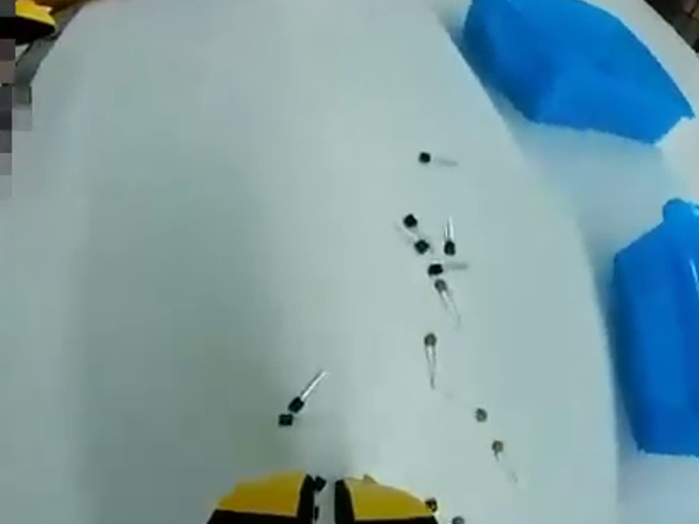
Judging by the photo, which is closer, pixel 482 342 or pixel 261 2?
pixel 482 342

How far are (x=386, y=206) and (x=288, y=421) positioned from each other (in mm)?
97

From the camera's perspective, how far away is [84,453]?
0.11 m

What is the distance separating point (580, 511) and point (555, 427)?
0.157 ft

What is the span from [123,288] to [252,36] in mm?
183

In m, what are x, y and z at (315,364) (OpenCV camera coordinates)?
(-0.012, 0.038, 0.129)

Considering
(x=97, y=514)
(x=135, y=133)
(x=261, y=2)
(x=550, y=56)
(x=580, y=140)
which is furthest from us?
(x=261, y=2)

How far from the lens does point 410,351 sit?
0.13 m

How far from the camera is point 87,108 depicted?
0.18 metres

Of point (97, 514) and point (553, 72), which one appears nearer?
point (97, 514)

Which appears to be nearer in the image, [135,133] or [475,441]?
[475,441]

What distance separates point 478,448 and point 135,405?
0.14 m

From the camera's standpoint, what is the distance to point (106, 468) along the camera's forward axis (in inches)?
4.13

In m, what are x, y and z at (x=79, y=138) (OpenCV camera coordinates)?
(-0.164, -0.084, 0.168)

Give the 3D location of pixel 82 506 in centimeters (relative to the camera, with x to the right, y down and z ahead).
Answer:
(-11.6, 10.3, 9.6)

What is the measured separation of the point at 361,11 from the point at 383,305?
22.3cm

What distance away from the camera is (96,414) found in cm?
11.3

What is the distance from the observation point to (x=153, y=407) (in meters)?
0.12

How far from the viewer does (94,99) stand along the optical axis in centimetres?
18.2

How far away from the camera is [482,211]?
159 mm

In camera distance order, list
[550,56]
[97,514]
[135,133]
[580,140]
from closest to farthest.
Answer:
[97,514]
[550,56]
[135,133]
[580,140]

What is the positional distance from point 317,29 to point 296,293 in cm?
18.6

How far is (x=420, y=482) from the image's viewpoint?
11.4 centimetres
